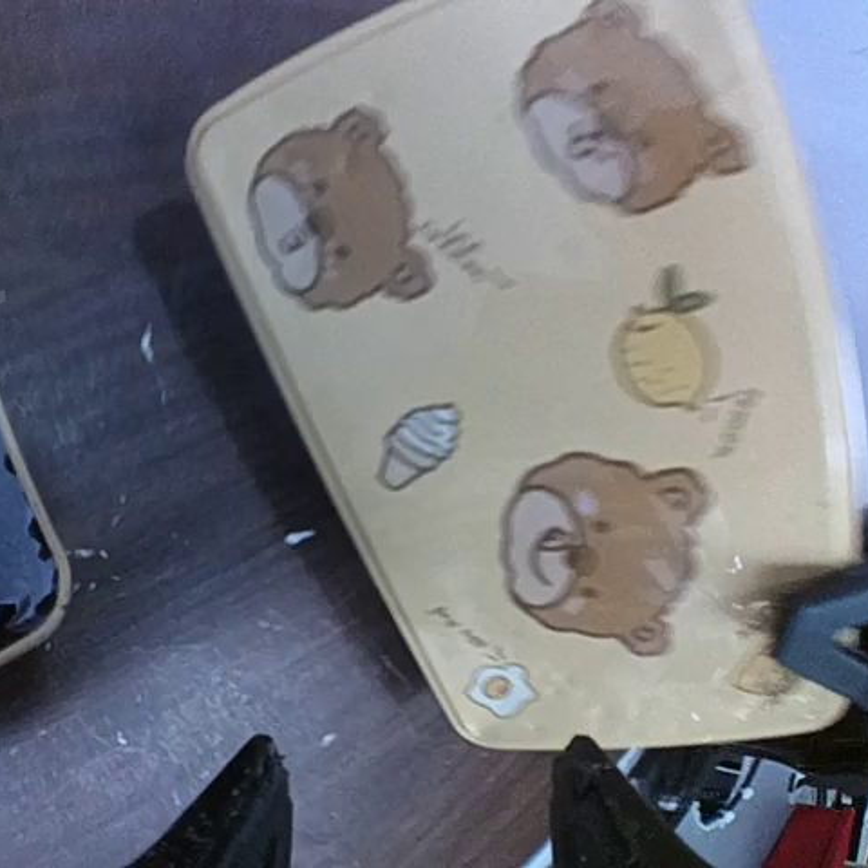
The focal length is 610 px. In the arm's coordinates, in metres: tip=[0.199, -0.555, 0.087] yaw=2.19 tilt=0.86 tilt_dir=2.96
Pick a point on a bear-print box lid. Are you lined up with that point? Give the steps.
Bear-print box lid: at (514, 230)
Where the gripper would land if lowered vertically: (232, 672)
Error right in the image ≈ 0.012 m
Error up in the image ≈ 0.093 m
Image right, in the arm's axes = (cos(yaw), sin(yaw)) = (cos(2.19), sin(2.19)) = (-0.580, 0.814)
Image up, in the arm's axes = (-sin(yaw), cos(yaw)) = (-0.814, -0.580)
Move = error right × image right + error up × image up = 0.012 × (-0.580, 0.814) + 0.093 × (-0.814, -0.580) = (-0.083, -0.044) m
Target = tip + move = (0.199, -0.555) + (-0.083, -0.044) = (0.116, -0.599) m
Distance to move = √((-0.083)² + (-0.044)²) = 0.094 m
Lined up (within 0.02 m)? 0.094 ≥ 0.02, so no
